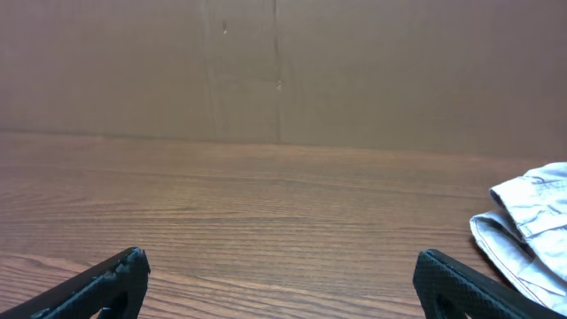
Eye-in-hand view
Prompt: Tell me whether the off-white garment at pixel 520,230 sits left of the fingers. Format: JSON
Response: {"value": false}

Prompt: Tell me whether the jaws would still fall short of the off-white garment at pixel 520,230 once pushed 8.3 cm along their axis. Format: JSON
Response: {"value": true}

